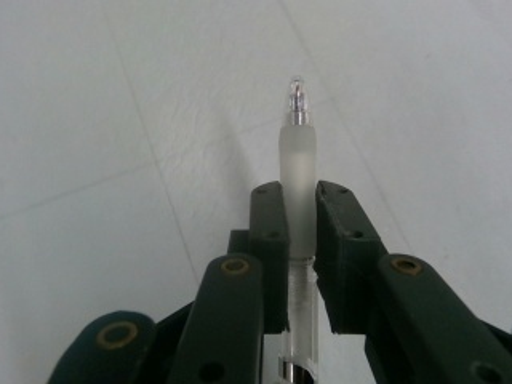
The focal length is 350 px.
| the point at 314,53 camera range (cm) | 18.4 |
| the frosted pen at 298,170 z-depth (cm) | 9.5 |
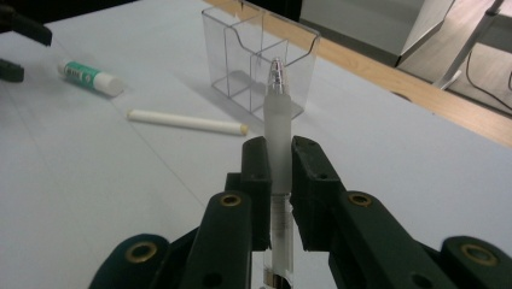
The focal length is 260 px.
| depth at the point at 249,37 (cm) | 31.4 |
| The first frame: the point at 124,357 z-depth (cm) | 5.2 |
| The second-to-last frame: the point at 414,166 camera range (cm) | 16.8 |
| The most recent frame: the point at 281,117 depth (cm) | 9.4 |
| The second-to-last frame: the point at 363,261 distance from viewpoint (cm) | 7.5 |
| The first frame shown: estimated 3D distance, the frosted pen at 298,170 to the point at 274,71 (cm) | 10.3 |
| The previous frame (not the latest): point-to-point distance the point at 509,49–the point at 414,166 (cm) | 9.4 |
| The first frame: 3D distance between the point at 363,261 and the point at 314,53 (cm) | 14.1 |
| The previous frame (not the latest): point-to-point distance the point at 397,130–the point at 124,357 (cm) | 16.1 |
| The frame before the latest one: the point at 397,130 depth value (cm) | 17.3 |
